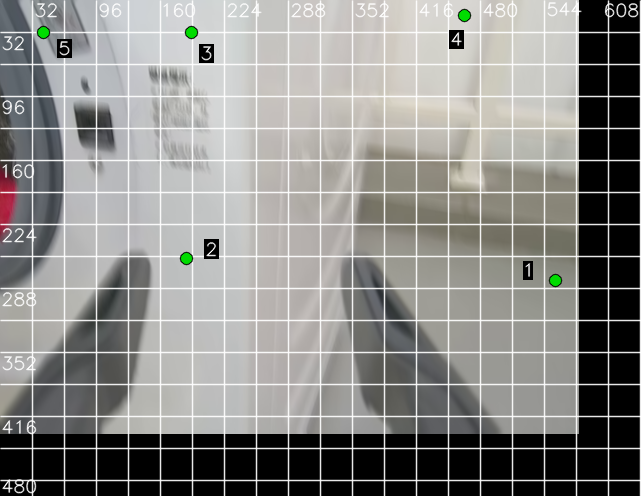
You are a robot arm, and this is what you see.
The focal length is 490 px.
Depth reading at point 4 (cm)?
around 94.3 cm
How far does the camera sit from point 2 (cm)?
around 25.7 cm
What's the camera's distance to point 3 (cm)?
around 19.4 cm
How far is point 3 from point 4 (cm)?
around 89.0 cm
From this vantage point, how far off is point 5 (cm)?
around 23.5 cm
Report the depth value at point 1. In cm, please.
around 93.6 cm
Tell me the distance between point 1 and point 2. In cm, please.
around 86.2 cm
